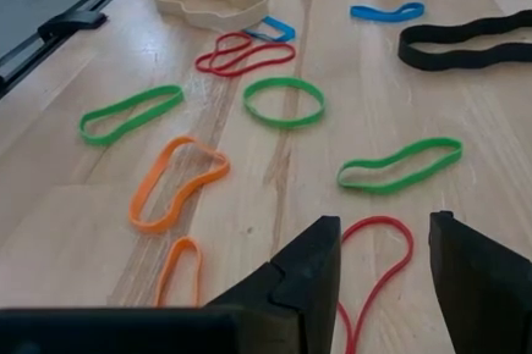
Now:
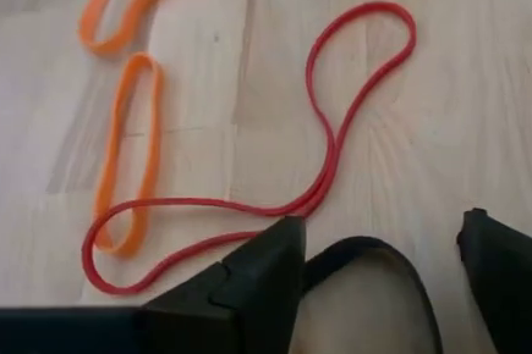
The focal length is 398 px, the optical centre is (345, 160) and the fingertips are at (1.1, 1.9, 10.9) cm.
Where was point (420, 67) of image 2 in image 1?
[416, 273]
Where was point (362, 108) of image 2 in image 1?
[374, 303]
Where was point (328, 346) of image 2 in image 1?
out of view
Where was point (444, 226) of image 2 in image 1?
out of view
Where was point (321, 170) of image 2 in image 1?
out of view
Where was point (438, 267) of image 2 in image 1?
out of view
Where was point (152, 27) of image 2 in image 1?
[194, 214]
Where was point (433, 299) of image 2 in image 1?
out of view
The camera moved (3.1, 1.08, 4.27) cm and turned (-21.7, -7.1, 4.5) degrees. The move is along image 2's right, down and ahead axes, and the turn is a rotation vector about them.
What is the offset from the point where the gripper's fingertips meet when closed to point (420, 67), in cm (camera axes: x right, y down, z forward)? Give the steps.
In image 1: (416, 273)
Lens distortion: small
Without the rotation = (416, 273) rotated by (21.7, 7.1, -4.5) degrees = (469, 112)
Parallax in x = 469 − 420 = 49 px
Pixels from centre = 469 − 345 = 124 px
Depth = (focal length × move right − pixels from centre × move ahead) ÷ parallax = (398 × 3.1 − 124 × 4.27) ÷ 49 = (1233.8 − 529.48) ÷ 49 = 704.32 ÷ 49 = 14.4 cm
Right of the camera = (x − centre x) × depth ÷ focal length = (420 − 345) × 14.4 ÷ 398 = 2.7 cm
Down from the camera = (y − centre y) × depth ÷ focal length = (67 − 160) × 14.4 ÷ 398 = -3.4 cm
From the fingertips = (right, down, depth) − fingertips = (2.7, -3.4, 14.4) − (1.1, 1.9, 10.9) = (1.6, -5.3, 3.5) cm
Is that point where the fingertips would close? no
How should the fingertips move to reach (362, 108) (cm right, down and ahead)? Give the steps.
In image 1: (374, 303)
Lens distortion: small
Without the rotation = (374, 303) rotated by (21.7, 7.1, -4.5) degrees = (427, 143)
Parallax in x = 427 − 362 = 65 px
Pixels from centre = 427 − 345 = 82 px
Depth = (focal length × move right − pixels from centre × move ahead) ÷ parallax = (398 × 3.1 − 82 × 4.27) ÷ 65 = (1233.8 − 350.14) ÷ 65 = 883.66 ÷ 65 = 13.6 cm
Right of the camera = (x − centre x) × depth ÷ focal length = (362 − 345) × 13.6 ÷ 398 = 0.6 cm
Down from the camera = (y − centre y) × depth ÷ focal length = (108 − 160) × 13.6 ÷ 398 = -1.8 cm
From the fingertips = (right, down, depth) − fingertips = (0.6, -1.8, 13.6) − (1.1, 1.9, 10.9) = (-0.5, -3.7, 2.7) cm
Is that point where the fingertips would close? no
